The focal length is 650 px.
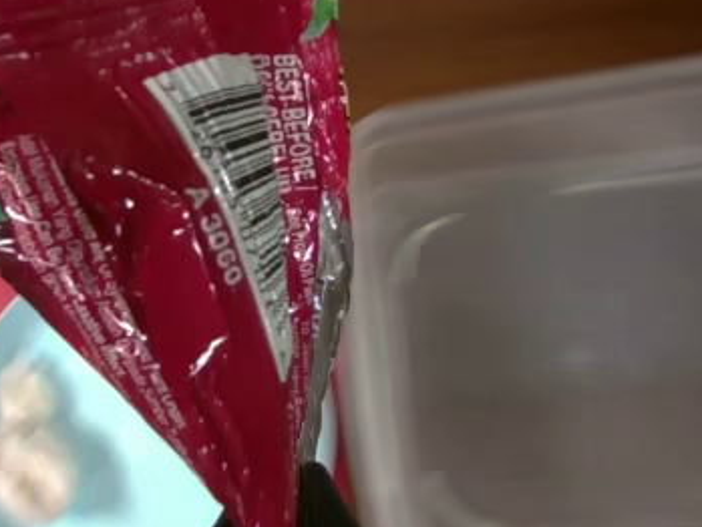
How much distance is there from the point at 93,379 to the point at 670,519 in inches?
10.89

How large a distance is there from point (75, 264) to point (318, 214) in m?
0.031

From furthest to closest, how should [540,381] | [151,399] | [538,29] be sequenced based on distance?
1. [538,29]
2. [540,381]
3. [151,399]

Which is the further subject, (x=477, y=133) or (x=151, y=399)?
(x=477, y=133)

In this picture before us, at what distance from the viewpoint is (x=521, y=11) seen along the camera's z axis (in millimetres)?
352

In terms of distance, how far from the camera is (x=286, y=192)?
81 mm

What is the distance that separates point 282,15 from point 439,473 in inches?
10.35

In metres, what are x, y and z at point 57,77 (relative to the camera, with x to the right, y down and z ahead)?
(-0.033, -0.021, 0.071)

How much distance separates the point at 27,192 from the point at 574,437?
0.949 ft

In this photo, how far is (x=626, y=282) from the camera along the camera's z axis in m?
0.318

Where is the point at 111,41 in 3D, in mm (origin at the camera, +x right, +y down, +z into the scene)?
(-28, -26, 74)

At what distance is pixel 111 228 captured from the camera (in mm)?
71

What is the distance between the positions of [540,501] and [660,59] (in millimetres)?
225

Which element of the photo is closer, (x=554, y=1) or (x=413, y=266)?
(x=413, y=266)

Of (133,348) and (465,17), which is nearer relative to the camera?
(133,348)

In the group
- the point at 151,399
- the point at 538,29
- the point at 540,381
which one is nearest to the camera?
the point at 151,399

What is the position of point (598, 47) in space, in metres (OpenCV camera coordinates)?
(0.126, -0.111, 0.345)

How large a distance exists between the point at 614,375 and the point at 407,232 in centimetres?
11.5

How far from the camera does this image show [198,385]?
0.233 feet

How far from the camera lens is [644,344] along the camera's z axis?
314mm

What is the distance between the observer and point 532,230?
0.323 meters

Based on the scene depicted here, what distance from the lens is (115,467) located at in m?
0.314

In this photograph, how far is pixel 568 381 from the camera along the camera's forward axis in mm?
313
